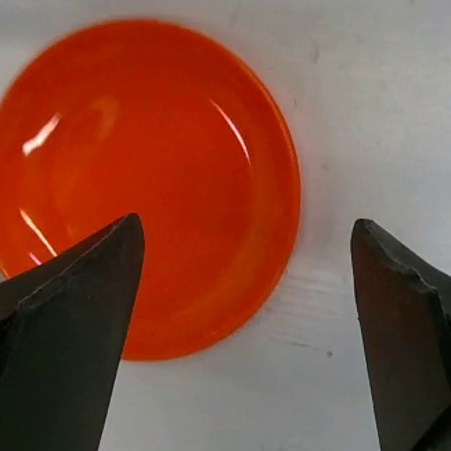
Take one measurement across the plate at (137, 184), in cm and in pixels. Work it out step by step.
True size ≈ 15.0 cm
Opposite edges: (8, 88), (280, 276)
Apparent size = sqrt((280 - 8)^2 + (276 - 88)^2) = 331 px
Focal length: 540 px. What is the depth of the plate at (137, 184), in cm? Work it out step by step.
Depth = focal length * true size / apparent size = 540 * 15.0 / 331 = 24.5 cm
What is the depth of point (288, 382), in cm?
24.5
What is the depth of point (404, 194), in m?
0.230
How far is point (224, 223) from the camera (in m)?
0.244
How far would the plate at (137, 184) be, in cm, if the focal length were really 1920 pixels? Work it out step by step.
Depth = focal length * true size / apparent size = 1920 * 15.0 / 331 = 87.0 cm
